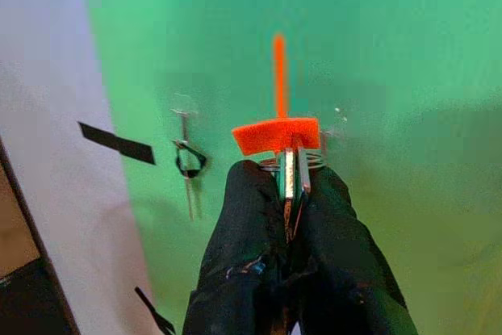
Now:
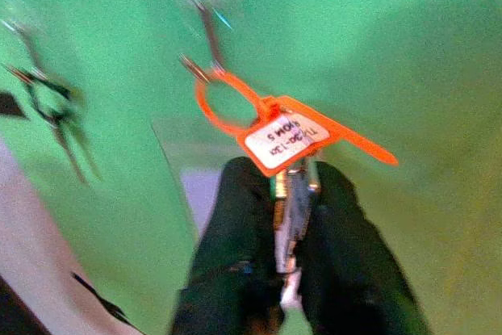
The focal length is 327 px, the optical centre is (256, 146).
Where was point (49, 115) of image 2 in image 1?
[184, 169]
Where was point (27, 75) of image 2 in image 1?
[174, 142]
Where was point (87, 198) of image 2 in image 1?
[183, 230]
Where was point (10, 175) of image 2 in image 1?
[117, 201]
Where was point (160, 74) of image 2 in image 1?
hidden
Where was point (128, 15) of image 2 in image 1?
hidden
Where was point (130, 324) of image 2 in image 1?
out of view
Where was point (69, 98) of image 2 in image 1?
[201, 161]
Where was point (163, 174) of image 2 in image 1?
hidden
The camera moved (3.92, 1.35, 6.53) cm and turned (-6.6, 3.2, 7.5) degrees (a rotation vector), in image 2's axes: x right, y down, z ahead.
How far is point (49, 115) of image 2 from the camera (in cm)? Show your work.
Same point in image 1: (184, 169)
Lens distortion: small
Corrected for the turn = (184, 169) rotated by (6.6, -3.2, -7.5) degrees = (166, 142)
Parallax in x = 166 - 49 = 117 px
Pixels from centre = 166 - 256 = -90 px
Depth = (focal length × move right - pixels from centre × move ahead) / parallax = (327 × 3.92 - (-90) × 6.53) / 117 = (1281.84 - (-587.7)) / 117 = 1869.54 / 117 = 16.0 cm
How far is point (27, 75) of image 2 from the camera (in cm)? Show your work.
Same point in image 1: (174, 142)
Lens distortion: small
Corrected for the turn = (174, 142) rotated by (6.6, -3.2, -7.5) degrees = (151, 116)
Parallax in x = 151 - 27 = 124 px
Pixels from centre = 151 - 256 = -105 px
Depth = (focal length × move right - pixels from centre × move ahead) / parallax = (327 × 3.92 - (-105) × 6.53) / 124 = (1281.84 - (-685.65)) / 124 = 1967.49 / 124 = 15.9 cm
